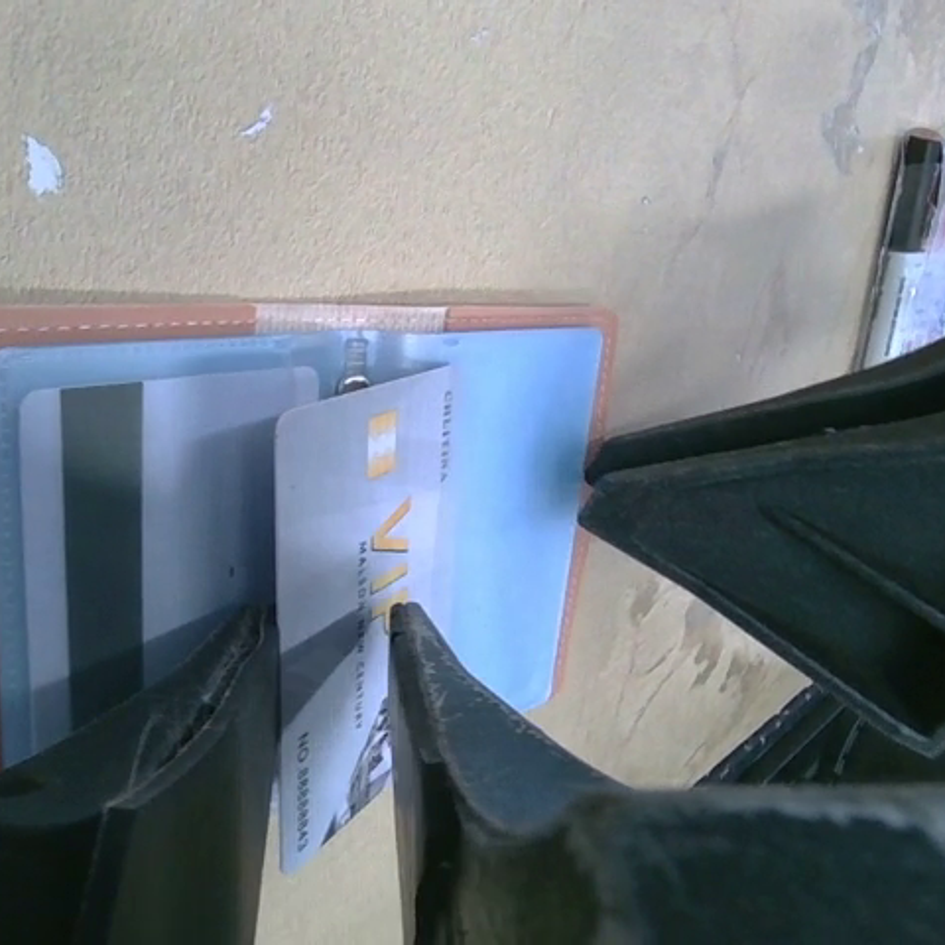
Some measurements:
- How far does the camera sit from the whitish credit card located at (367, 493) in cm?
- 15.0 cm
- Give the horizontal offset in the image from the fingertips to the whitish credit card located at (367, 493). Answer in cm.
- 0.6 cm right
